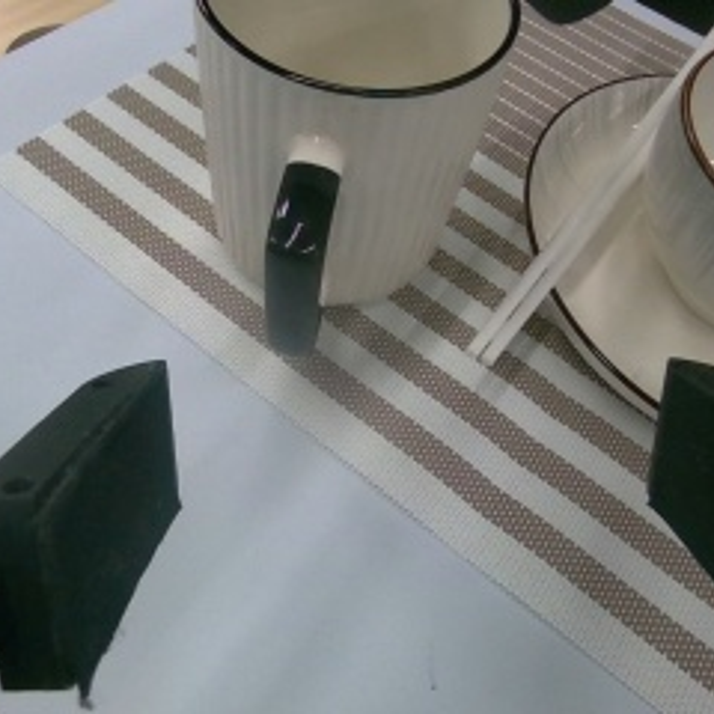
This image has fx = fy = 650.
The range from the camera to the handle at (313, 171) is 0.15 meters.
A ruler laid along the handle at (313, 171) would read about 0.06 meters.
